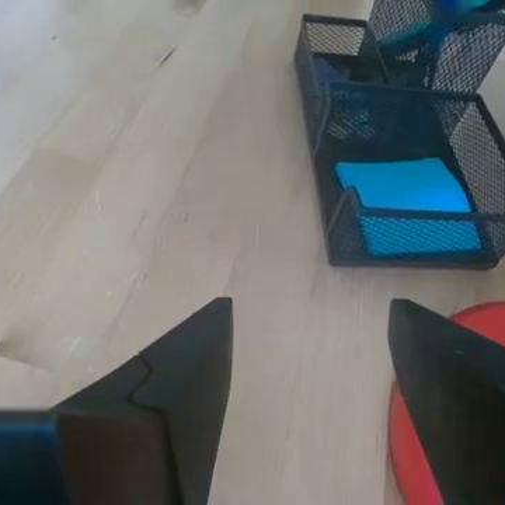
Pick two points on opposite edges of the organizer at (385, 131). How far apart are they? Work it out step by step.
Real size: about 11.7 cm
Edges: (312, 156), (496, 125)
Apparent size = sqrt((496 - 312)^2 + (156 - 125)^2) = 187 px
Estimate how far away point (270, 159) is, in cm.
31.1
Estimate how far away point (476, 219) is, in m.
0.241
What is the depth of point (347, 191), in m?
0.250
